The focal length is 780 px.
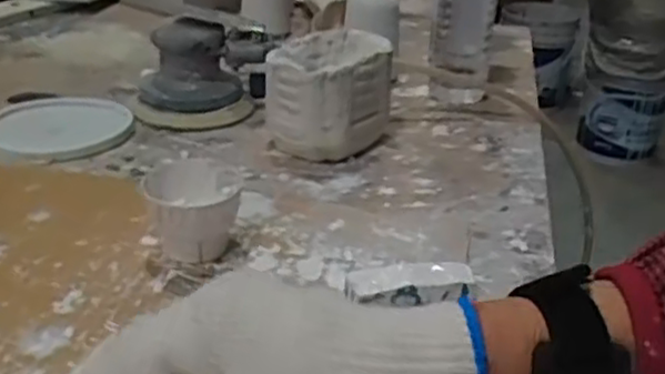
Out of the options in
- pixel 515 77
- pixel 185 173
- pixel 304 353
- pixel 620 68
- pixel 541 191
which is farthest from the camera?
pixel 620 68

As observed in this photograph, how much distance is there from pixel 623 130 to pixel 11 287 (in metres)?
2.493

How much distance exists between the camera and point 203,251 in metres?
0.492

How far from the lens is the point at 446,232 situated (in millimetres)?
551

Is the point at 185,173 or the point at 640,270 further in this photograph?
the point at 185,173

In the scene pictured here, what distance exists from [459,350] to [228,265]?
0.264 meters

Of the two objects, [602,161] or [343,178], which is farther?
[602,161]

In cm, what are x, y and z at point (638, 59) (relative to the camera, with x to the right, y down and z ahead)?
(100.5, -41.8, 257.0)

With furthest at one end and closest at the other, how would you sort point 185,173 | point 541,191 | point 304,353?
point 541,191
point 185,173
point 304,353

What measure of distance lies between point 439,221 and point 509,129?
214 millimetres

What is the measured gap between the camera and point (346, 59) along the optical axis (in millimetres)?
722

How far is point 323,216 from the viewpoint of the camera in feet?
1.857

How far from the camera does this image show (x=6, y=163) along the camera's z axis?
0.637 metres

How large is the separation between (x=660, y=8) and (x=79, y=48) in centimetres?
209.8

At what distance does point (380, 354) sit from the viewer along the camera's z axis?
0.248 metres

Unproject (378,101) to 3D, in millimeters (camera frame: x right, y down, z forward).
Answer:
(39, -74, 677)

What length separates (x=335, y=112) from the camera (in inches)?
25.05

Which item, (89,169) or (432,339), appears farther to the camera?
(89,169)

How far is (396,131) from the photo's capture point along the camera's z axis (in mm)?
731

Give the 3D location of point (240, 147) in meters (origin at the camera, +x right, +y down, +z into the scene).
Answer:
(-0.081, -0.035, 0.686)

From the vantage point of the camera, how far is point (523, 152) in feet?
2.288

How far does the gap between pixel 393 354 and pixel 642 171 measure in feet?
8.879

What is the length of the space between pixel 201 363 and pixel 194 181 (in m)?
0.299
